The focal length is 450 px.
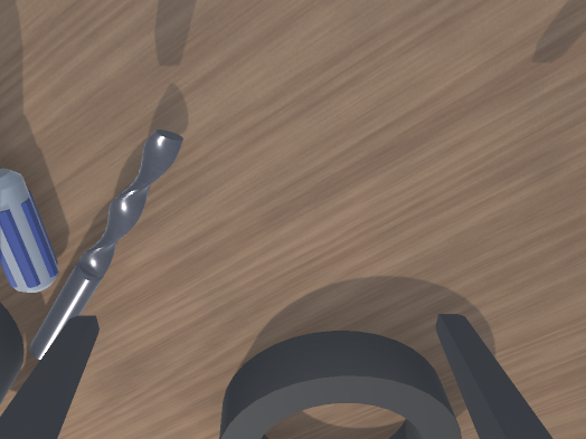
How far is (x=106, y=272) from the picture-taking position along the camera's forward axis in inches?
6.95

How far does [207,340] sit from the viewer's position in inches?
7.81

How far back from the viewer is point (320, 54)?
138mm

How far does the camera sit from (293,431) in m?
0.234

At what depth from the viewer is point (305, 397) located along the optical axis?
0.184 metres

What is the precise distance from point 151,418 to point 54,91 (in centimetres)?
16.4

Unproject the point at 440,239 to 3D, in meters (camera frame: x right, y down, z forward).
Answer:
(0.056, 0.008, 0.177)

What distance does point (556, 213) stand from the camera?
17.4 cm

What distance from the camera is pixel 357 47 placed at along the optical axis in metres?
0.138

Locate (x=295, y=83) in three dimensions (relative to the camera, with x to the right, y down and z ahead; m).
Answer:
(0.001, -0.044, 0.142)

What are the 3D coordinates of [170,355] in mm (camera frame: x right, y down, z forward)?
(-55, 61, 202)

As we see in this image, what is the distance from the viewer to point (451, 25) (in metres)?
0.136

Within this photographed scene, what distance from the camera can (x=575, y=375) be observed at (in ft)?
0.727
